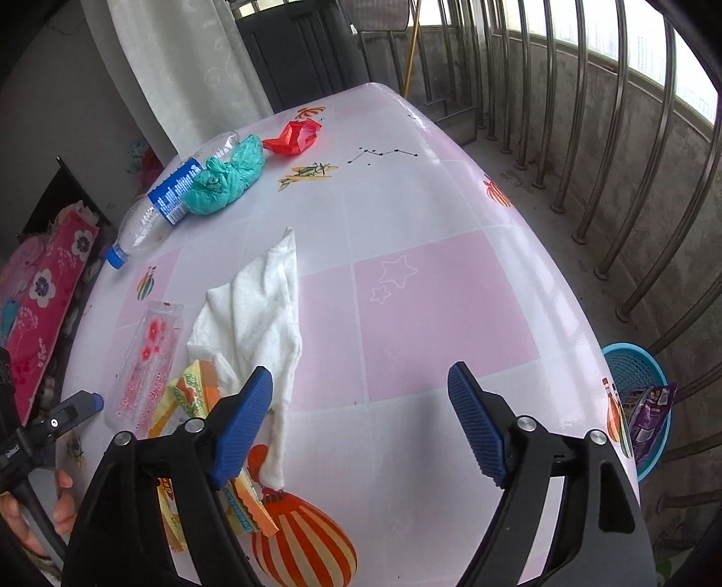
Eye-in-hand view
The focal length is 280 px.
Camera-to-pixel (212, 309) range? Answer in centimeters. Round it.
Answer: It's about 19 cm away.
Which of pixel (276, 405) and pixel (335, 176) is at the front, depth-wise?
Answer: Going with pixel (276, 405).
From the camera's viewpoint, is pixel (325, 121) closer in than pixel (309, 240)? Write 1 for yes and 0 for no.
Answer: 0
how far pixel (325, 121) from pixel (562, 322)
Answer in centimeters. Round it.
Answer: Roughly 43 cm.
Estimate the distance that separates pixel (276, 405) and pixel (335, 176). Answer in centimeters. Round it.
Answer: Around 23 cm, point to point.
What's the distance to pixel (414, 341) from the camera position? Answer in centimeters. Round it.
Answer: It's 15 cm away.
Could you estimate how far pixel (562, 322) is from the camera? Answer in centimeters. Round it.
Answer: That's 13 cm.
